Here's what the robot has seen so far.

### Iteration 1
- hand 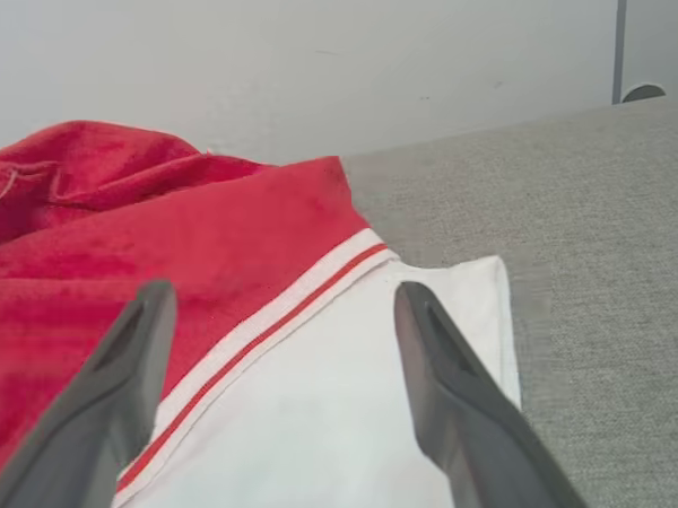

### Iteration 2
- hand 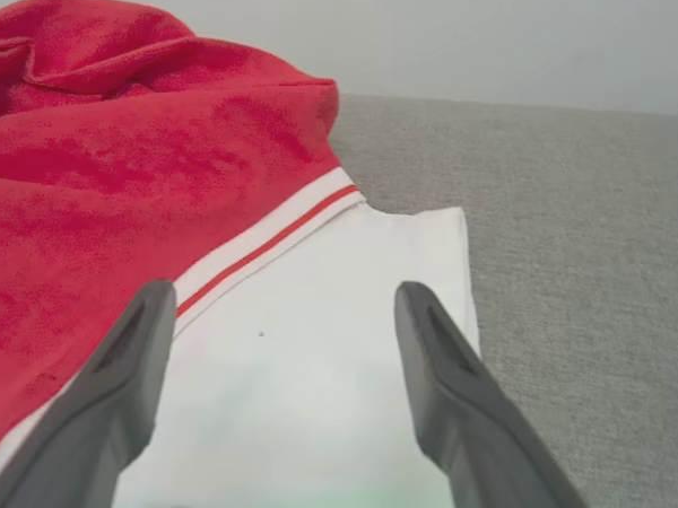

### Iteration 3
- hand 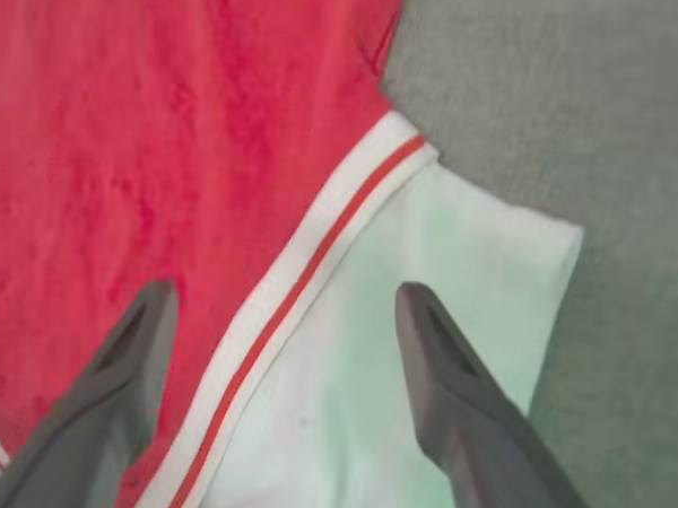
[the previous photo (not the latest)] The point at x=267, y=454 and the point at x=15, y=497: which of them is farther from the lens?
point at x=267, y=454

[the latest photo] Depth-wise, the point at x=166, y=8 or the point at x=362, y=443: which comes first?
point at x=362, y=443

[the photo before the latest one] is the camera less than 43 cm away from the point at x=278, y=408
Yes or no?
yes

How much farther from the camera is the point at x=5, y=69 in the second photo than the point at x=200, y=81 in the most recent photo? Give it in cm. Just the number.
3.6

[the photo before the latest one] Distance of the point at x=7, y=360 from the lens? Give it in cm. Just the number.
17.8

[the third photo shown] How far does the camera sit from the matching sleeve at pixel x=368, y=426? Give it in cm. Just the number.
15.8

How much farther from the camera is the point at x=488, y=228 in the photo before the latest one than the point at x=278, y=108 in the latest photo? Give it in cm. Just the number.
6.8

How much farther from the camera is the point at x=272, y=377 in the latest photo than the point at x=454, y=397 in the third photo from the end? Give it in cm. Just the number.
8.4

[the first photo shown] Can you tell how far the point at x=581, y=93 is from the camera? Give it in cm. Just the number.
49.6

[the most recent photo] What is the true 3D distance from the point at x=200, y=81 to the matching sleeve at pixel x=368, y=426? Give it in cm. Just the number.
11.9

